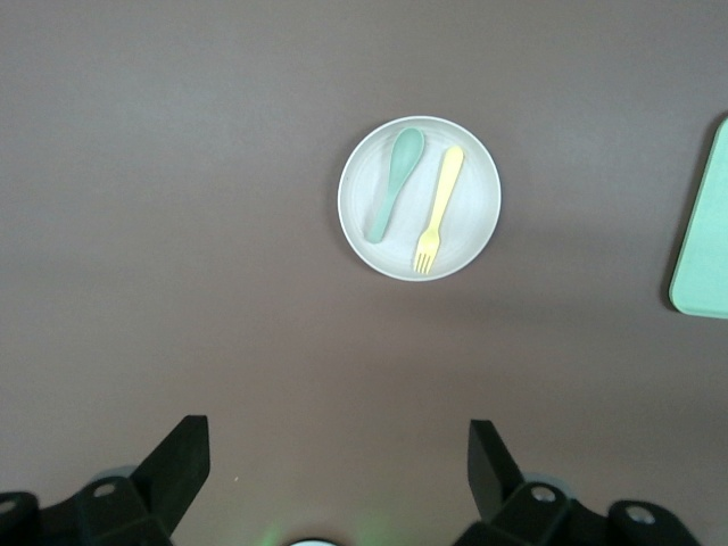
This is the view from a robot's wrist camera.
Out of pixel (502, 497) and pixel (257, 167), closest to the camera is pixel (502, 497).
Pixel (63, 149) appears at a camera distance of 53.9 centimeters.
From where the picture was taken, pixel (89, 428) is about 63.0 centimeters away.
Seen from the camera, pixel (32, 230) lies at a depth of 56.2 centimeters.
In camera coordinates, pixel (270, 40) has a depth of 51.6 centimeters.
